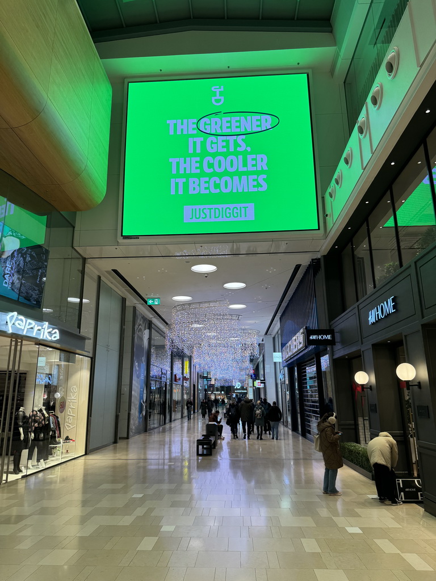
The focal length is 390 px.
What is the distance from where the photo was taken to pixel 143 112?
10.6m

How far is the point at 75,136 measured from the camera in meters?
7.46

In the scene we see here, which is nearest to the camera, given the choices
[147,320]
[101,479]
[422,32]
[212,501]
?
[422,32]

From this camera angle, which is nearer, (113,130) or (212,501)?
(212,501)

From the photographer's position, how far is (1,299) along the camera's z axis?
6812mm

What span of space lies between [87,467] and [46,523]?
441 cm

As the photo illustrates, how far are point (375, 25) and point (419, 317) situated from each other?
18.4 ft

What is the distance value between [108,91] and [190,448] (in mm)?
10183

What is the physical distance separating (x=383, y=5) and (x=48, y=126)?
6015 millimetres

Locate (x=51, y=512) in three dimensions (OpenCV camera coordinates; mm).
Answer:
(-2301, 3072, 5469)

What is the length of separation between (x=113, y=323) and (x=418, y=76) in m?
11.8

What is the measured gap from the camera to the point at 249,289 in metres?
14.5

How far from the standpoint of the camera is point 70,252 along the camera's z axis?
1005 cm

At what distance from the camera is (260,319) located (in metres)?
21.0

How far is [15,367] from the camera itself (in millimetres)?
7672

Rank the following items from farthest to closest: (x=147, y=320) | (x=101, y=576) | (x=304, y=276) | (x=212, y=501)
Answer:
(x=147, y=320) → (x=304, y=276) → (x=212, y=501) → (x=101, y=576)

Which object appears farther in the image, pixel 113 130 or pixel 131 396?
pixel 131 396

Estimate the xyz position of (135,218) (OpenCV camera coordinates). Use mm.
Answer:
(-2072, -1801, 9898)

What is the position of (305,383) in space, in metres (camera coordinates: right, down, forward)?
(3.34, 3.57, 15.11)

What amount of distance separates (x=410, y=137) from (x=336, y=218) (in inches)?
126

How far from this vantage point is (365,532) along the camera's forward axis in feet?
14.7

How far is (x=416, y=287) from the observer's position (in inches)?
214

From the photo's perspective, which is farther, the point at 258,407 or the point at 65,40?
the point at 258,407
